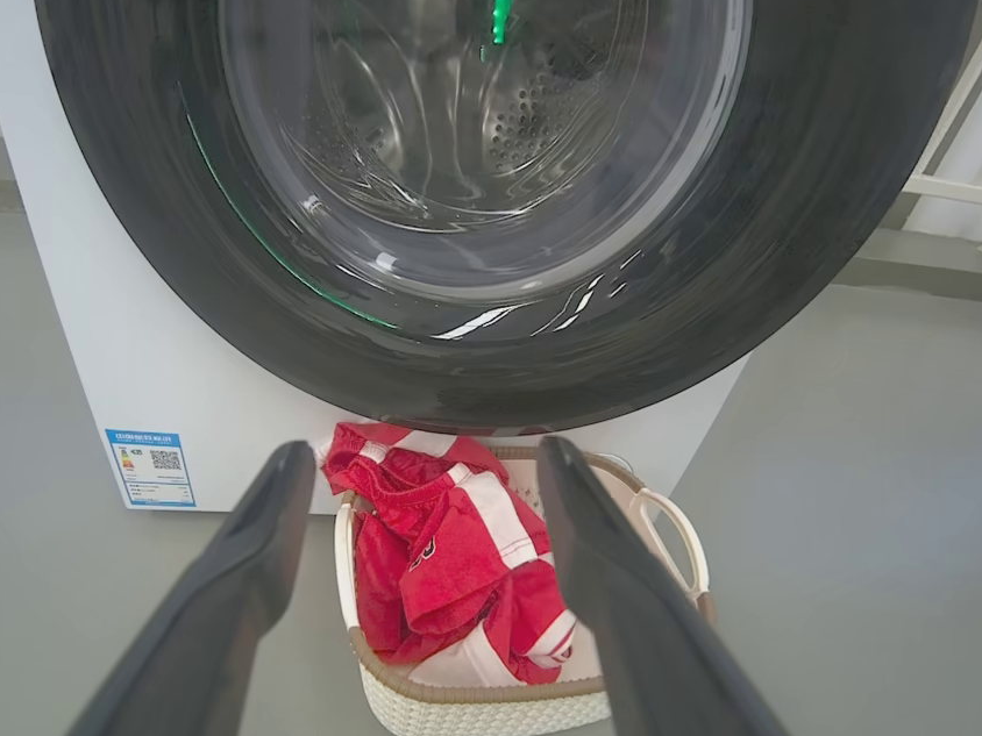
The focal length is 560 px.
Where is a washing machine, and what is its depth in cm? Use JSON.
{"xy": [442, 194], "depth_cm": 42.6}
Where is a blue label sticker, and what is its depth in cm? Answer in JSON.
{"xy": [148, 450], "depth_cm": 54.1}
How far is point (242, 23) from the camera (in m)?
0.348
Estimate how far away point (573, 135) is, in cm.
39.7
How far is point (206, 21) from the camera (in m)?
0.336
